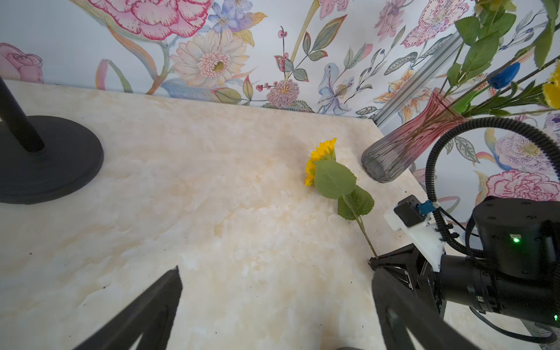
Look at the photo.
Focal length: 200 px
Q: Vertically, in the tool's frame, how far is it from the tool tip's line to the bloom at (208,59)?
[A] 97 mm down
[B] 97 mm up
A: [B] 97 mm up
Q: Which way and how far, horizontally and vertically, to line the fingers up with the black stand at (51,151)?
[A] 266 mm to the right; 3 mm up
[B] 266 mm to the left; 3 mm up
A: [B] 266 mm to the left; 3 mm up
Q: What's the sideways correction so the jaws line up with the yellow pompom flower at (323,153)?
[A] 97 mm to the left
[B] 97 mm to the right
A: [B] 97 mm to the right
Q: How far forward must the end effector still travel before its fingertips draw even with the bloom at (208,59)?
[A] 243 mm
[B] 356 mm
[C] 522 mm
[D] 767 mm
A: [B] 356 mm
Q: Estimate the left/right move needed to align the gripper with the bloom at (208,59).
[A] 129 mm to the left
[B] 129 mm to the right
A: [A] 129 mm to the left
Q: what depth is the yellow pompom flower at (323,153) at
[A] 1795 mm
[B] 857 mm
[C] 409 mm
[D] 195 mm
A: [C] 409 mm
Q: If the gripper moves 60 mm in the direction it points, is it still short of the black stand at (51,151), or not?
[A] No
[B] Yes
A: [B] Yes
